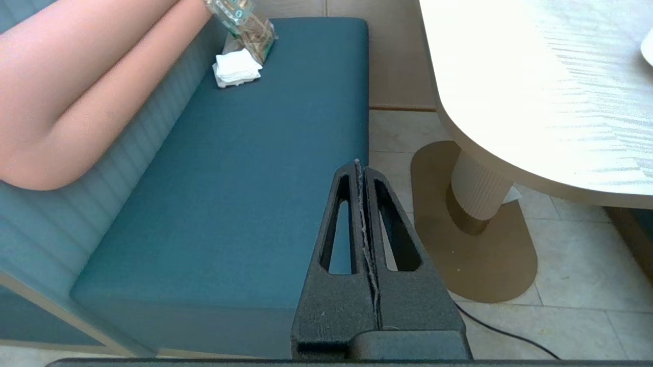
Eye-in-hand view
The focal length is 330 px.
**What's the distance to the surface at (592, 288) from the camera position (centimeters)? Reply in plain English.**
The z-distance from the camera to the surface at (592, 288) is 100.7 cm.

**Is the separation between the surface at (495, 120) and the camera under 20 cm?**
no

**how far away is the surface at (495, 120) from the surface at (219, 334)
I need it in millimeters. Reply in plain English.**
From the surface at (219, 334) to the surface at (495, 120) it is 607 mm.

